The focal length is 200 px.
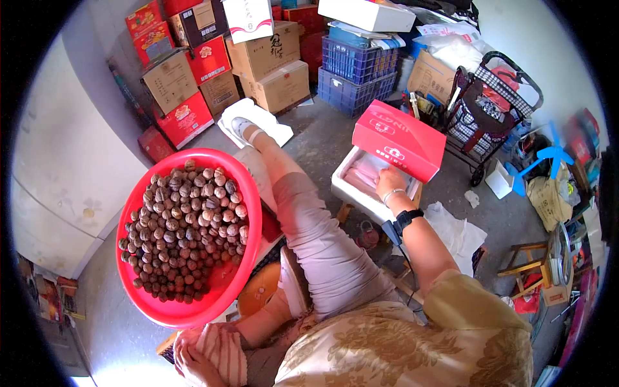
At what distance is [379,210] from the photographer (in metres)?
0.563

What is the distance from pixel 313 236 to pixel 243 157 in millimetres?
475

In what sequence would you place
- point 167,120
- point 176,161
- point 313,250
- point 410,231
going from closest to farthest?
point 410,231 < point 313,250 < point 176,161 < point 167,120

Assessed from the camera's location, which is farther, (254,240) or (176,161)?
(176,161)

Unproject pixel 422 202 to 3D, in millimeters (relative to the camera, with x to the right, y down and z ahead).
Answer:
(677, 34, 1108)

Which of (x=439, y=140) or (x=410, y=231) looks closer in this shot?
(x=410, y=231)

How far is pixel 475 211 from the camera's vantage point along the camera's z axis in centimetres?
101.5

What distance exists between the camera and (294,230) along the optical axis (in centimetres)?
51.4

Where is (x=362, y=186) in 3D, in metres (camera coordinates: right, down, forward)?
(0.141, -0.031, 0.575)

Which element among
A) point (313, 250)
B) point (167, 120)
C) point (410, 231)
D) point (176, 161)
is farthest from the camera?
point (167, 120)

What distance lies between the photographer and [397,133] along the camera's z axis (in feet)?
1.767

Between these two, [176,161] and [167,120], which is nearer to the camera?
[176,161]

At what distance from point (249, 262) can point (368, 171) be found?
1.445 ft

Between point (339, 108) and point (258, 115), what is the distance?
562 mm

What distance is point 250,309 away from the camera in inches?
21.83

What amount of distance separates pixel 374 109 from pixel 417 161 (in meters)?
0.222

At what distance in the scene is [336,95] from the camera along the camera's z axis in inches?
48.62

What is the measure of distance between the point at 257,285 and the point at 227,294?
0.276 meters

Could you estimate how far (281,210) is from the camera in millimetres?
565

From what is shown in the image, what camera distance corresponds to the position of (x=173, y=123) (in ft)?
3.220

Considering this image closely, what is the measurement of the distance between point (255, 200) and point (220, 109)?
1.289 m

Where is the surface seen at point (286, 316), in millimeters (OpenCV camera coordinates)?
(-82, 353, 505)

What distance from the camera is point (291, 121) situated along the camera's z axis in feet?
4.216
